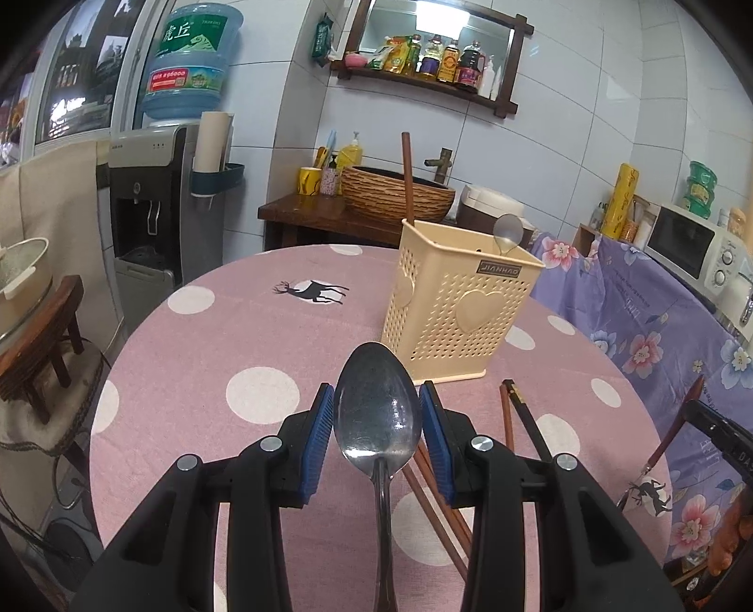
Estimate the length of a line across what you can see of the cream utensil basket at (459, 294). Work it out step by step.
Real span ≈ 16.6 cm
Opposite edges: (447, 381), (475, 232)
Span in the image = √((475 - 447)² + (381 - 232)²) = 152 px
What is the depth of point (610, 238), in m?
0.89
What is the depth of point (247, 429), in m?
0.21
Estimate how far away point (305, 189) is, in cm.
99.7
